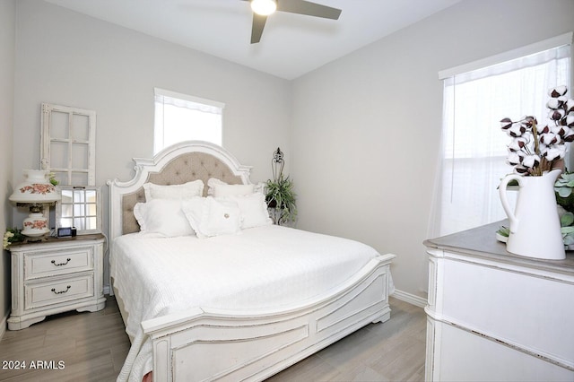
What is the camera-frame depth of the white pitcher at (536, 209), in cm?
86.5
